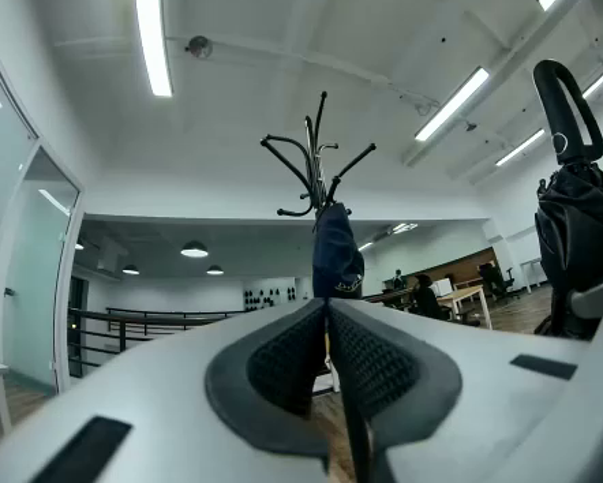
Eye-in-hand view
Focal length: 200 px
Are the camera and the rack at (x=314, y=157) separated by more than 0.5 metres?
[1] Yes
[2] No
1
depth of pixel (x=209, y=167)
[1] 2.70 metres
[2] 1.89 metres
1
Tell me the distance from the camera to pixel (x=188, y=66).
[1] 3.65 metres
[2] 0.42 metres
[3] 0.86 metres
[4] 1.77 metres
4
which of pixel (x=493, y=273) and pixel (x=386, y=378) does the camera see from farther away
[1] pixel (x=386, y=378)
[2] pixel (x=493, y=273)
2
Determine whether pixel (x=476, y=33) is positioned farther from the camera than pixel (x=504, y=126).
[1] Yes
[2] No
2
If I'm looking through this camera, how far away is pixel (x=374, y=172)?
[1] 5.58 metres
[2] 3.55 metres
2
